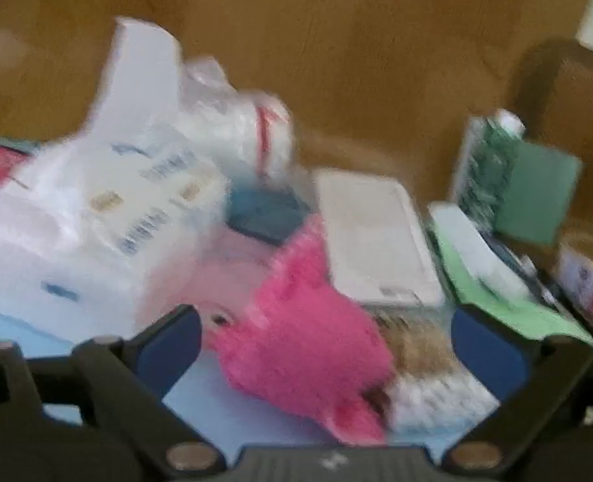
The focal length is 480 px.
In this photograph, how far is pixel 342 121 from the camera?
503mm

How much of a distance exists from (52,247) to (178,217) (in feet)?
0.239

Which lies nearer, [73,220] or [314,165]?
[73,220]

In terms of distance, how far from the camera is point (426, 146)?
1.695 feet

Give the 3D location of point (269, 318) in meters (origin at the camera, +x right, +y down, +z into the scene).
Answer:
(-0.011, 0.030, 0.186)

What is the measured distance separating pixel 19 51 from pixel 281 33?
12.12 inches

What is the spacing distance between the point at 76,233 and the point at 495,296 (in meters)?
0.240

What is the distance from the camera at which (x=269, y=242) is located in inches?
13.13

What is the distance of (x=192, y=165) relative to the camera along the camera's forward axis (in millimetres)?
294

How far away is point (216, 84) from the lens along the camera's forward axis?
0.433 metres

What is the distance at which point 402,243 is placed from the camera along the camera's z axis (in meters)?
0.295

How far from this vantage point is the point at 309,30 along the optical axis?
462 millimetres

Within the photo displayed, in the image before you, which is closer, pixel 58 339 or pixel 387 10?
pixel 58 339

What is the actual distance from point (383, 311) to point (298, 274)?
8.3cm

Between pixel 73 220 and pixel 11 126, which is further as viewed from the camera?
pixel 11 126

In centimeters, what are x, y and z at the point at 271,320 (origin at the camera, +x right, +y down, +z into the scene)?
(-1.0, 3.0, 18.4)

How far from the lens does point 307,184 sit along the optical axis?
1.047 ft

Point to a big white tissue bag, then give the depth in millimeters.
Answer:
(103,228), 183 millimeters

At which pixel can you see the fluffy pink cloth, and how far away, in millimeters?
(316, 338), 178 millimeters
